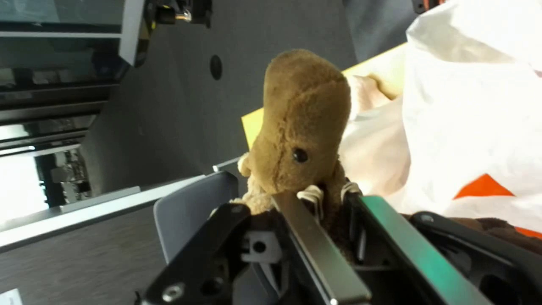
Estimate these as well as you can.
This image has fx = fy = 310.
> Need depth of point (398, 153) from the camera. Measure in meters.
Point (398, 153) sits about 0.472 m away.
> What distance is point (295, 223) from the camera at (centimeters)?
Depth: 10.6 cm.
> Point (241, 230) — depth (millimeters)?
I'd say 114 mm.
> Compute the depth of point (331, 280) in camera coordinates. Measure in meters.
Around 0.078 m.
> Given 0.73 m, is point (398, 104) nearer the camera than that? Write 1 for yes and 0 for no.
1
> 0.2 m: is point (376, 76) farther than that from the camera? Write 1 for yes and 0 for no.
1
